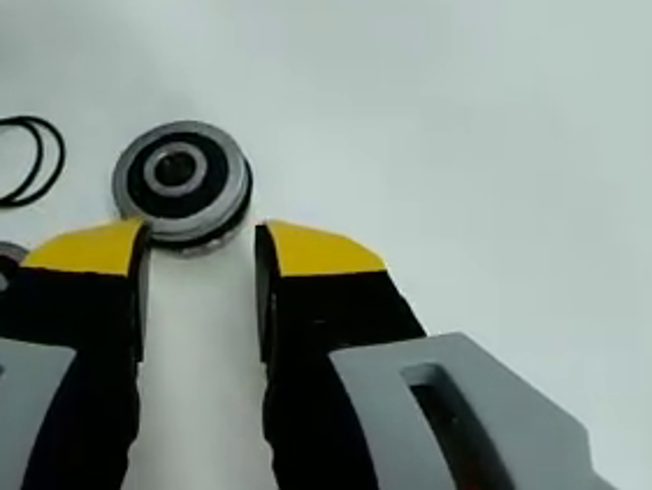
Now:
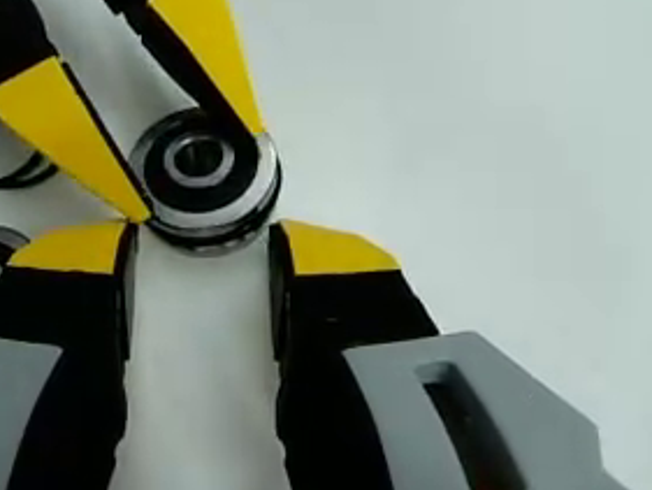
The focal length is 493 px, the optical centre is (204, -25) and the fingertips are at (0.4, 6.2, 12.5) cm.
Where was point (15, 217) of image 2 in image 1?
[16, 232]
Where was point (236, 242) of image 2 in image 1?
[216, 244]
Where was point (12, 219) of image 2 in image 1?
[14, 234]
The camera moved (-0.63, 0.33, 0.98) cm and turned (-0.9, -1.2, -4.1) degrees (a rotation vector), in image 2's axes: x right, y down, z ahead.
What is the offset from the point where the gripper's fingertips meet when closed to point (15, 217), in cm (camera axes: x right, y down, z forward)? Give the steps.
Same point in image 1: (16, 232)
Lens distortion: too large to triangulate
Depth ≈ 13.5 cm
Right of the camera ≈ -6.0 cm
Down from the camera ≈ 7.7 cm
From the fingertips = (right, down, depth) − fingertips = (-6.0, 7.7, 13.5) − (0.4, 6.2, 12.5) = (-6.4, 1.5, 1.0) cm
Between the fingers? no
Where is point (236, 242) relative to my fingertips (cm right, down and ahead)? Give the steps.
Same point in image 1: (216, 244)
Lens distortion: too large to triangulate
Depth ≈ 11.7 cm
Right of the camera ≈ 0.9 cm
Down from the camera ≈ 7.1 cm
From the fingertips = (right, down, depth) − fingertips = (0.9, 7.1, 11.7) − (0.4, 6.2, 12.5) = (0.5, 0.9, -0.8) cm
Between the fingers? yes
